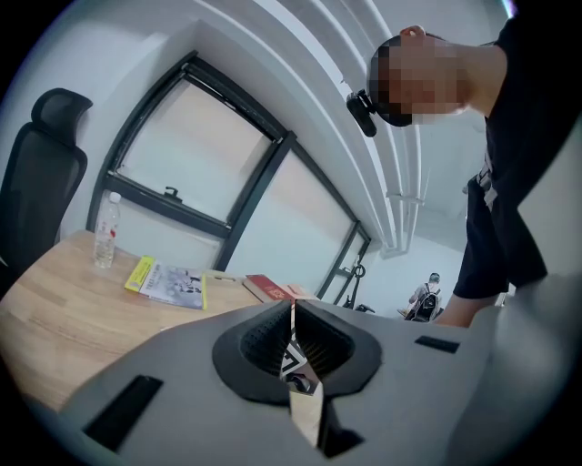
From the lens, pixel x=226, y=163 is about 0.82 meters away.
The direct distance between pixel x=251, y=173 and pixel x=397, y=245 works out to 3.55 meters.
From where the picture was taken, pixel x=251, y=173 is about 0.95 meters away.
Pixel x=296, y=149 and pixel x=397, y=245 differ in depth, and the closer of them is pixel x=296, y=149.
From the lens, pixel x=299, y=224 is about 1.42 meters away.
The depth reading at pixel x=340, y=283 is 2.63 meters.
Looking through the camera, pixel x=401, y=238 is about 2.41 meters away.
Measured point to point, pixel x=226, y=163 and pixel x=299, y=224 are 0.88 meters apart.
